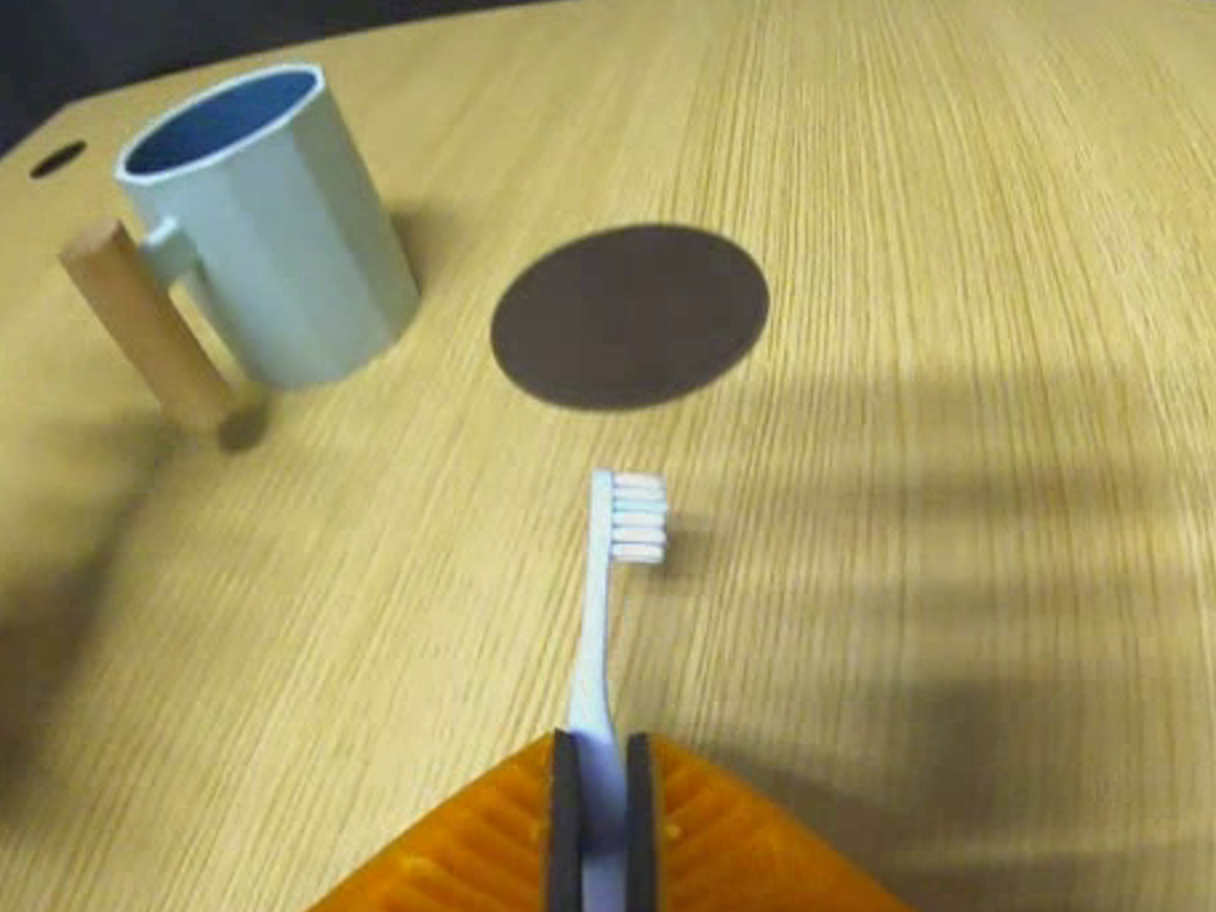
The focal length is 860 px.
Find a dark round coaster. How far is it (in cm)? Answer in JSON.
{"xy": [628, 313], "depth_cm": 26.6}
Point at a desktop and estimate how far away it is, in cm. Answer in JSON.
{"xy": [1140, 468], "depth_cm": 18.7}
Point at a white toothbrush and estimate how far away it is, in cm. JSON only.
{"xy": [598, 689], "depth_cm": 15.1}
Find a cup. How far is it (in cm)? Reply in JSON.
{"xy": [268, 222], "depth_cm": 22.9}
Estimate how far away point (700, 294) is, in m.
0.27
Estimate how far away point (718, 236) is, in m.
0.28
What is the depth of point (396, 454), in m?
0.24
